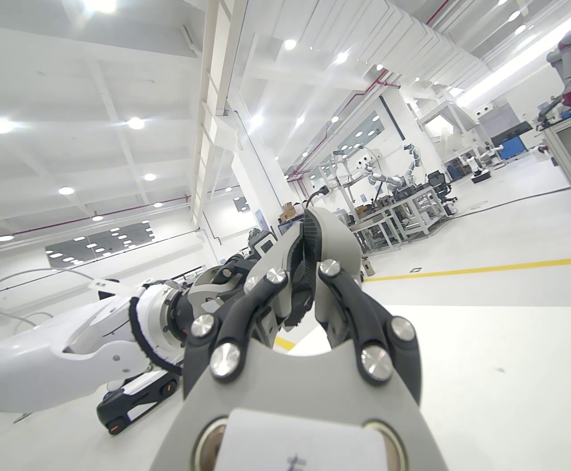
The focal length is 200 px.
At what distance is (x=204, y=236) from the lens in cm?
701.8

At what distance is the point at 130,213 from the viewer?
6501 millimetres

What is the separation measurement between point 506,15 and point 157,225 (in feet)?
35.831

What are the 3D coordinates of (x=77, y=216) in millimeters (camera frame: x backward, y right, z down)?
(-5833, -6593, -116)

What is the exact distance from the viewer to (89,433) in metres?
2.229

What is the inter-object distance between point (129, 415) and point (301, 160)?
694.7cm

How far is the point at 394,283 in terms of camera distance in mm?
2432

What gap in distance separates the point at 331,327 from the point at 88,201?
8.339m

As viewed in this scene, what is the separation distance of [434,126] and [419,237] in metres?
3.858

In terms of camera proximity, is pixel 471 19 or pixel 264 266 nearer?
pixel 264 266

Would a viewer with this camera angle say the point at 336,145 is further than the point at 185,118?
Yes

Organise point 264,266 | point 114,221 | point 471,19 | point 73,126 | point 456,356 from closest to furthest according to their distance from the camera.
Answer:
point 264,266
point 456,356
point 73,126
point 471,19
point 114,221

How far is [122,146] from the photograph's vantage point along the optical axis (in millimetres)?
4765

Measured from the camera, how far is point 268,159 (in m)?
5.021

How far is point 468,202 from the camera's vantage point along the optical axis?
434.0cm

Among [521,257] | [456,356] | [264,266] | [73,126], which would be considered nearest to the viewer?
[264,266]

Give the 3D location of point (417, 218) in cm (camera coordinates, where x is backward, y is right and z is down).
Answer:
(-366.8, 212.4, -3.2)

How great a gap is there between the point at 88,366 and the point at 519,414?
50.8 centimetres

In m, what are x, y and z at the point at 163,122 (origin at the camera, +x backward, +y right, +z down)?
(-4.672, -3.283, -2.295)

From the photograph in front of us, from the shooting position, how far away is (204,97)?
4.216 metres

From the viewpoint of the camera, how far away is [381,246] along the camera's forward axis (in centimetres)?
421.0

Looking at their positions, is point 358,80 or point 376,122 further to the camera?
point 376,122

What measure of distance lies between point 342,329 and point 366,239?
460.7cm
